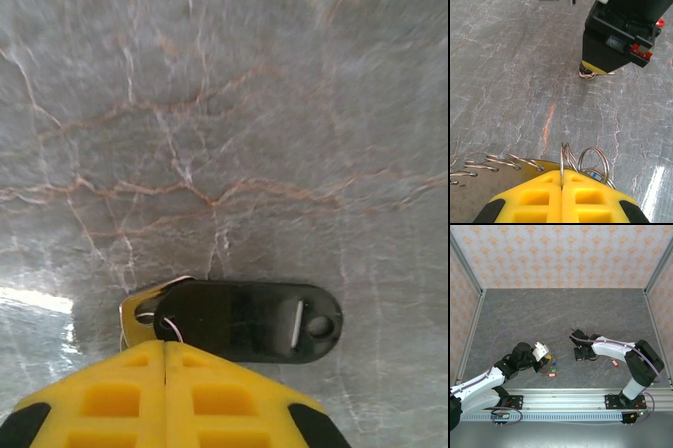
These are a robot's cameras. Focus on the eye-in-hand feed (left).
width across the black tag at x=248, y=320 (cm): 2.1
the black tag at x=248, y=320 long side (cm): 4.8
